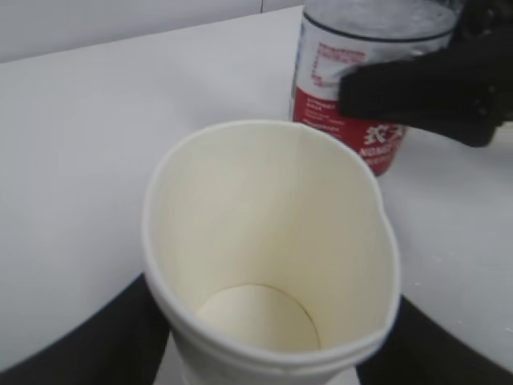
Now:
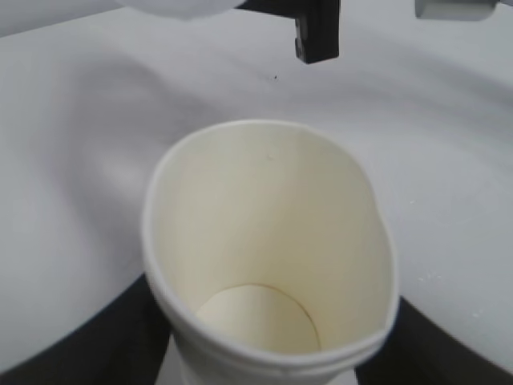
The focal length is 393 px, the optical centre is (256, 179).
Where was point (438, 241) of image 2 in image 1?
out of view
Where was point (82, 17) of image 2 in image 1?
[172, 28]
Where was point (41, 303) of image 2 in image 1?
hidden
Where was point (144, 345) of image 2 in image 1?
on the gripper
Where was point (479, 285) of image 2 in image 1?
out of view
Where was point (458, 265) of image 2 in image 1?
out of view
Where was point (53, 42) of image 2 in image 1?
[146, 51]
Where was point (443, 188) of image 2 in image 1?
out of view
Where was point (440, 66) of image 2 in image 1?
out of view
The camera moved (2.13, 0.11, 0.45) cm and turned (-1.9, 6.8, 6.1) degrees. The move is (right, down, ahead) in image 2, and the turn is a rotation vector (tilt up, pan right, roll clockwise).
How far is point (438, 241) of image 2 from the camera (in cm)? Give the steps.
Match in image 1: out of view, so can't triangulate
Estimated depth ≈ 23.3 cm
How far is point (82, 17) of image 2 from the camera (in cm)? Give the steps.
Match in image 1: (172, 28)
Lens distortion: small
Without the rotation = (172, 28) rotated by (1.9, -6.8, -6.1) degrees = (103, 20)
Shift in x = 103 − 82 = 21 px
Pixels from centre = 103 − 256 = -153 px
Depth = (focal length × move right − pixels from centre × move ahead) / shift = (393 × 2.13 − (-153) × 0.45) / 21 = (837.09 − (-68.85)) / 21 = 905.94 / 21 = 43.1 cm
